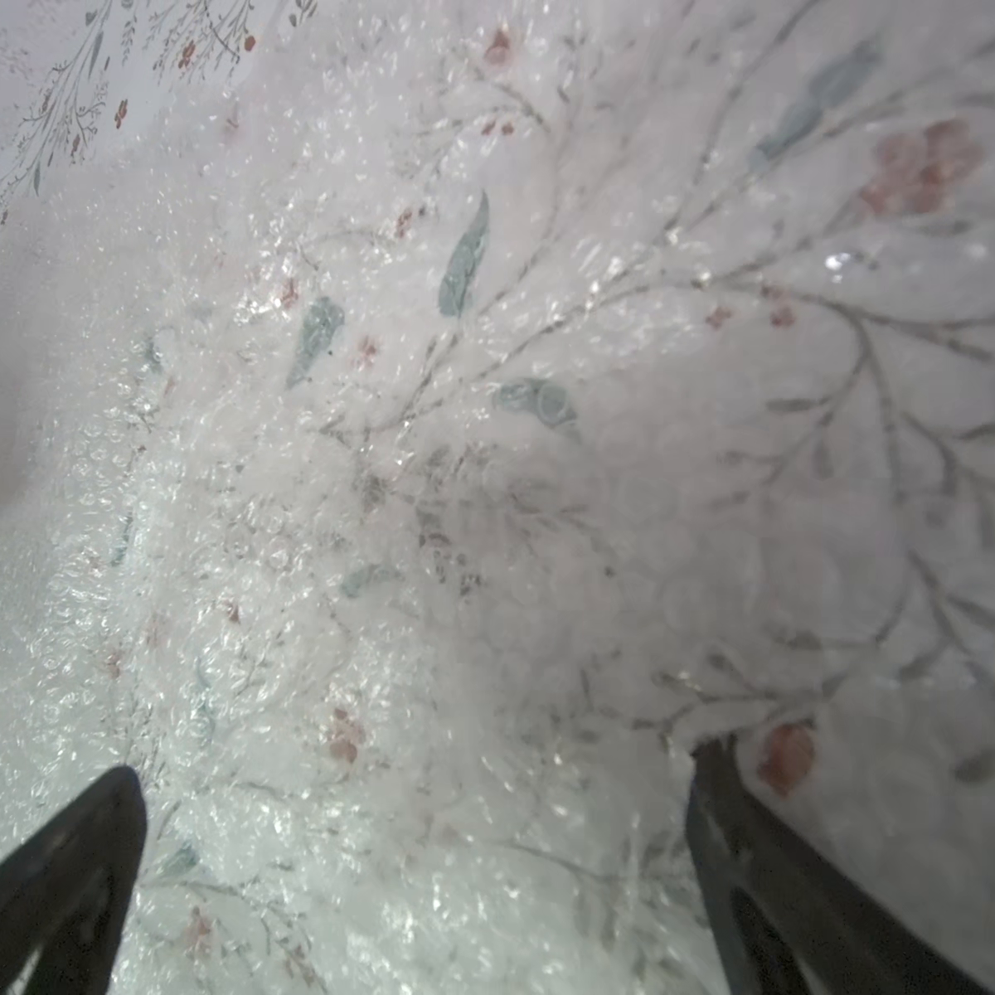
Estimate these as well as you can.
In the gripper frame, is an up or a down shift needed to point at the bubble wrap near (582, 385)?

It's up in the gripper's frame.

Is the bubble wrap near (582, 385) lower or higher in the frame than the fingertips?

The bubble wrap near (582, 385) is higher in the frame.

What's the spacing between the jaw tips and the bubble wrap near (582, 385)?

Distance is 8.6 centimetres.

